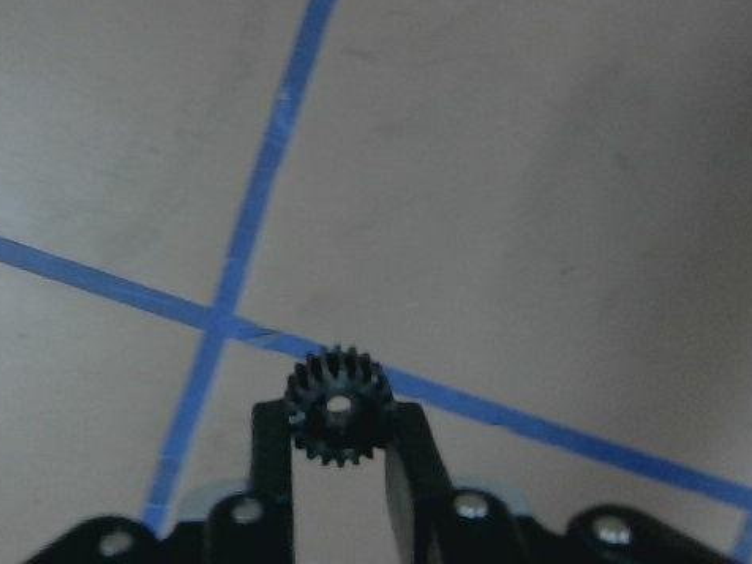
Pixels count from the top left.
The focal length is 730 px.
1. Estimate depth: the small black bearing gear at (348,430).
15.3 centimeters
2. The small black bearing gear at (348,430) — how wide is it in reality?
2.2 centimeters
